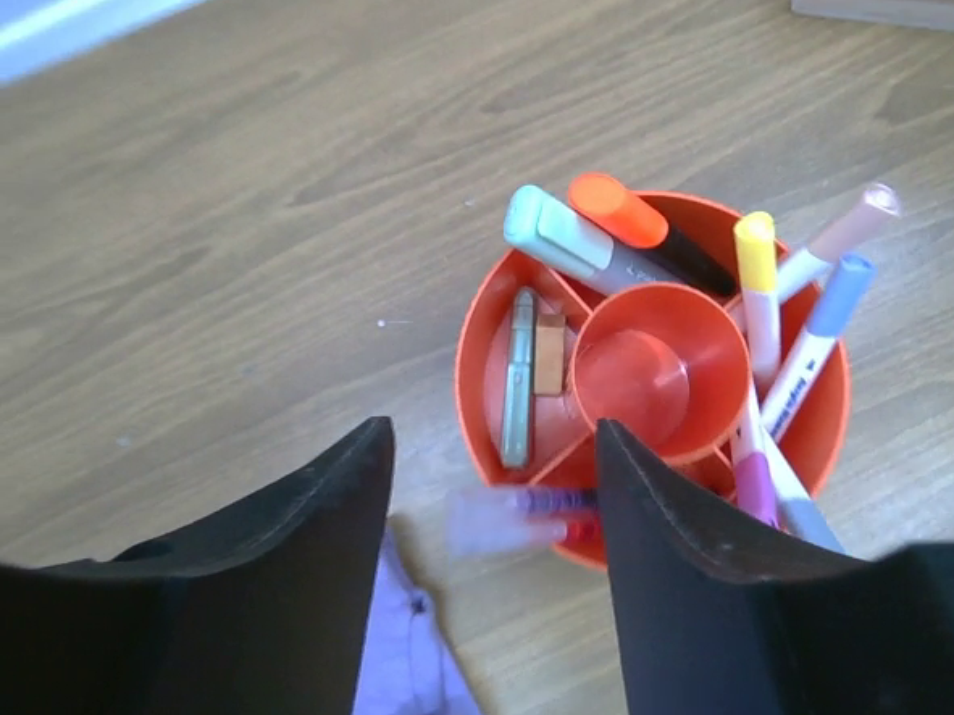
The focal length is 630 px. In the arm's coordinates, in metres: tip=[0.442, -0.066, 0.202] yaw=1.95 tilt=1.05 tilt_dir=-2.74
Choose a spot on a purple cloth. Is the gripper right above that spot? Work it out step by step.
Purple cloth: pixel (410, 691)
Where the gripper would land: (519, 446)
Offset right in the image ≈ -0.055 m
Offset up in the image ≈ -0.116 m
Image right, in the arm's axes = (cos(yaw), sin(yaw)) = (cos(1.95), sin(1.95)) = (-0.370, 0.929)
Image up, in the arm's axes = (-sin(yaw), cos(yaw)) = (-0.929, -0.370)
Move = offset right · image right + offset up · image up = -0.055 · (-0.370, 0.929) + (-0.116) · (-0.929, -0.370) = (0.128, -0.008) m
Target = tip + move = (0.442, -0.066) + (0.128, -0.008) = (0.570, -0.074) m
Distance to move = √(0.128² + (-0.008)²) = 0.128 m
Lined up (within 0.02 m)? 0.128 ≥ 0.02, so no
